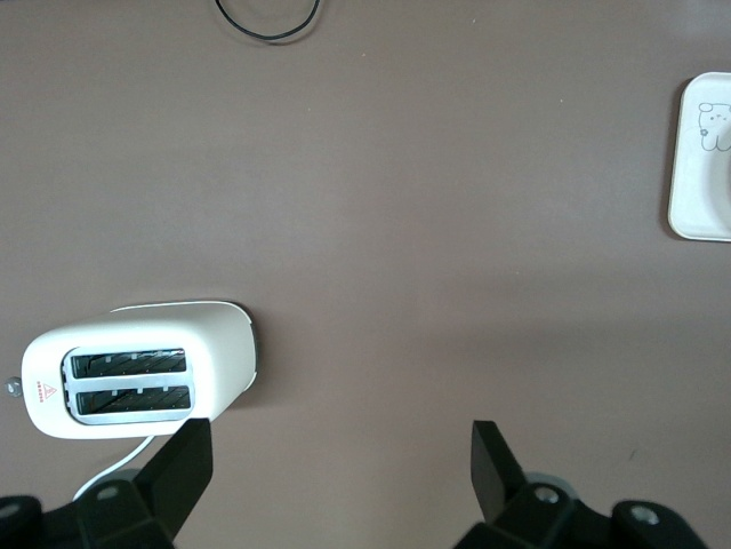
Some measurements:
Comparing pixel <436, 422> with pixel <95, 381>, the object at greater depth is pixel <436, 422>.
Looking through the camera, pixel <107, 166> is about 614 mm away.
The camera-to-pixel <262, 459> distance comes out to 642 mm.
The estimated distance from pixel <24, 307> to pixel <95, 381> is 243 mm.
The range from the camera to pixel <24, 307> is 631 mm.
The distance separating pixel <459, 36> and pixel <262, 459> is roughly 653 mm.
